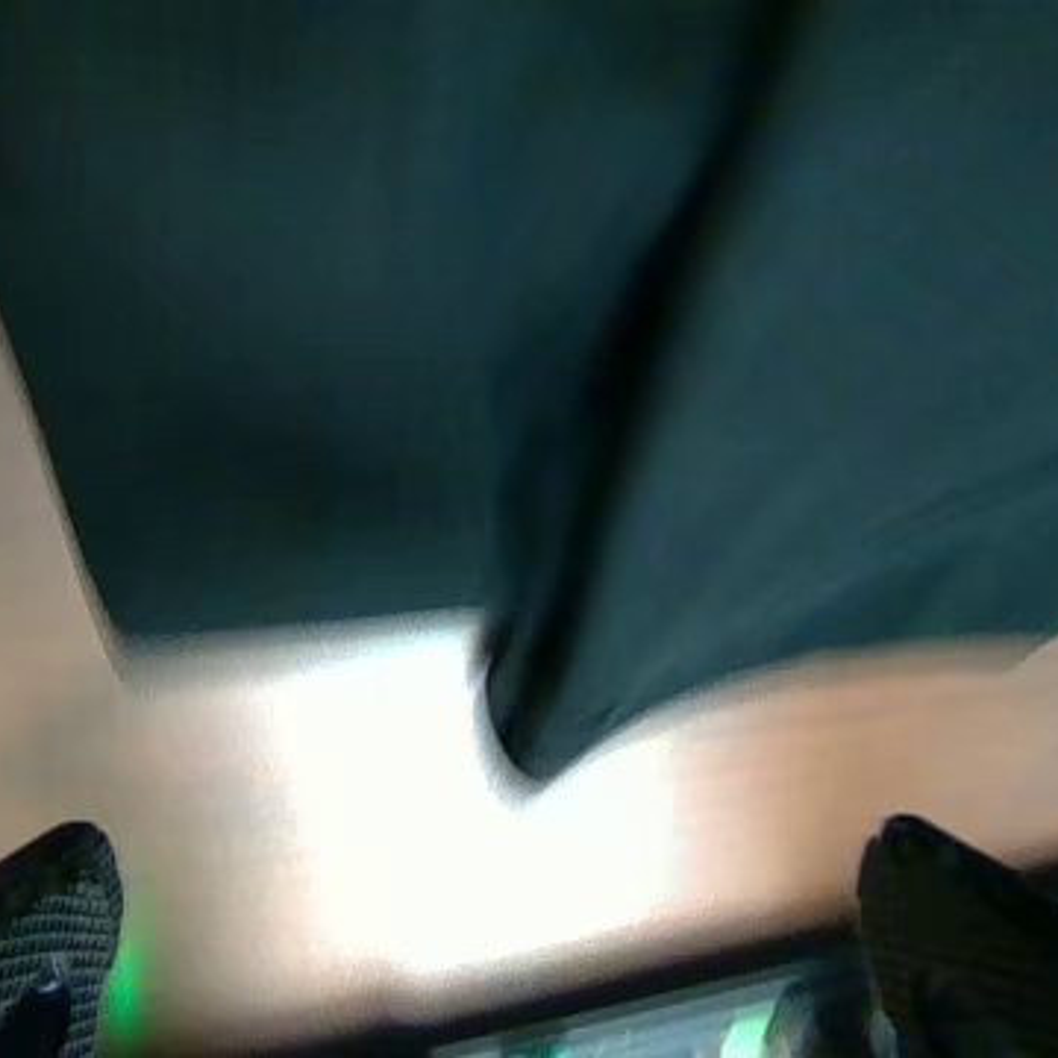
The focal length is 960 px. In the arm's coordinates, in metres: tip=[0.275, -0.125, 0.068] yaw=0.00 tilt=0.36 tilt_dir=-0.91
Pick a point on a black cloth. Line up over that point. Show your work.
Black cloth: pixel (847, 321)
Where the gripper would land: (377, 415)
Error right in the picture ≈ 0.078 m
Error up in the picture ≈ 0.009 m
Picture right, in the arm's axes = (cos(yaw), sin(yaw)) = (cos(0.00), sin(0.00)) = (1.000, 0.000)
Picture up, in the arm's axes = (-sin(yaw), cos(yaw)) = (0.000, 1.000)
Move = error right × picture right + error up × picture up = 0.078 × (1.000, 0.000) + 0.009 × (0.000, 1.000) = (0.078, 0.009) m
Goal = tip + move = (0.275, -0.125) + (0.078, 0.009) = (0.353, -0.116) m
Distance to move = √(0.078² + 0.009²) = 0.079 m
Lined up already (within 0.02 m)? 0.079 ≥ 0.02, so no
